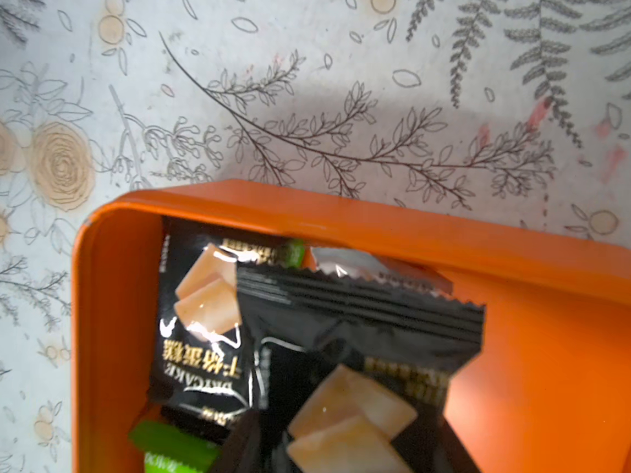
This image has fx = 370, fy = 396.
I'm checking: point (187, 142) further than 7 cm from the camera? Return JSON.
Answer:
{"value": true}
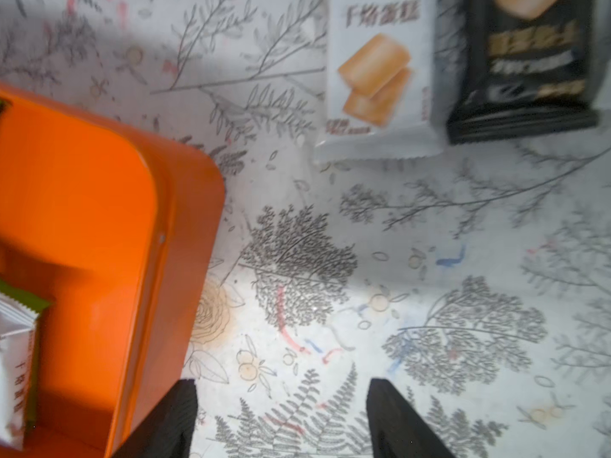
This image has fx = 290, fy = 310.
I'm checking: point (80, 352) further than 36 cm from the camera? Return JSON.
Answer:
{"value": false}
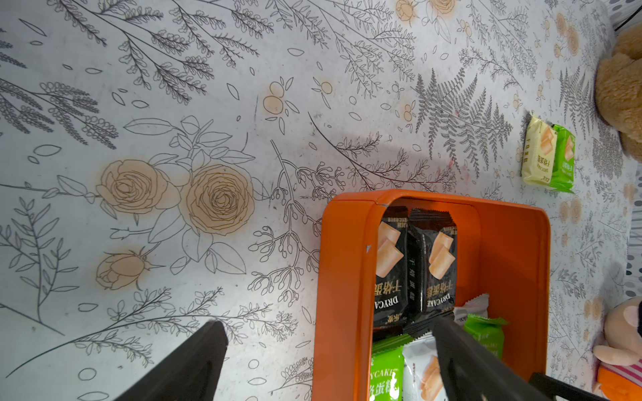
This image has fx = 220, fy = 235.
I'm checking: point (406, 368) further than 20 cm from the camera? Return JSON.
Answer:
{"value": false}
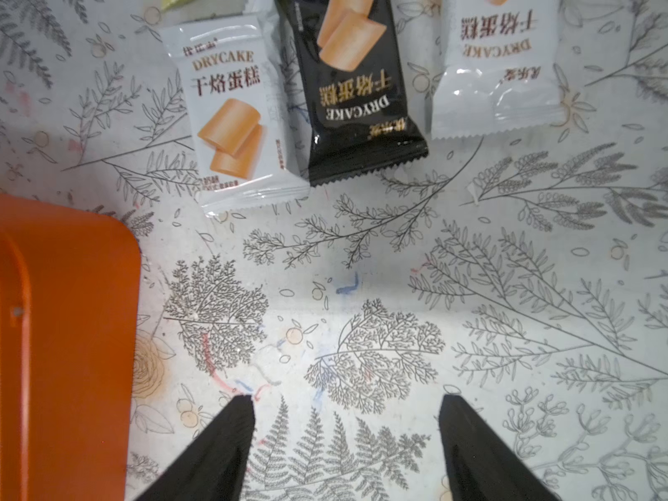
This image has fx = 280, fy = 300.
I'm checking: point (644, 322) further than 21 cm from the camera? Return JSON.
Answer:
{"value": false}
